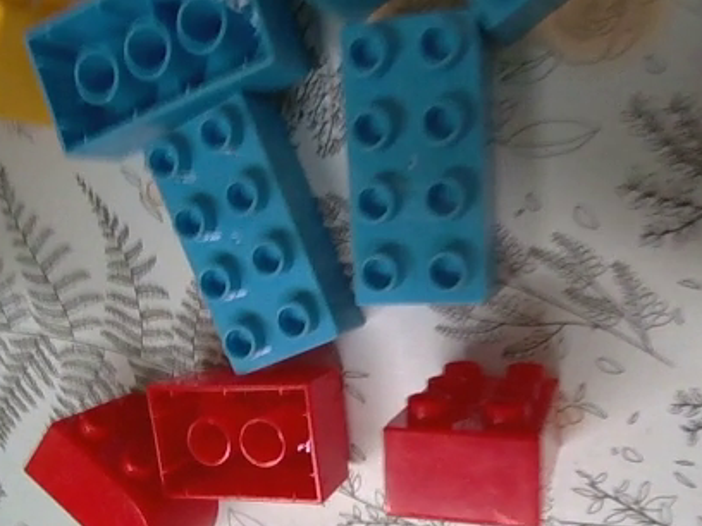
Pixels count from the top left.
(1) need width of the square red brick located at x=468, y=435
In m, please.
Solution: 0.031
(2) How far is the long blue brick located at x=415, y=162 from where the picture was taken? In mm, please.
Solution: 150
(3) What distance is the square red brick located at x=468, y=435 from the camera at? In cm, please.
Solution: 13.0
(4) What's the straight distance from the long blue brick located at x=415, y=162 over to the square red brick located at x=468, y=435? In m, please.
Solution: 0.063
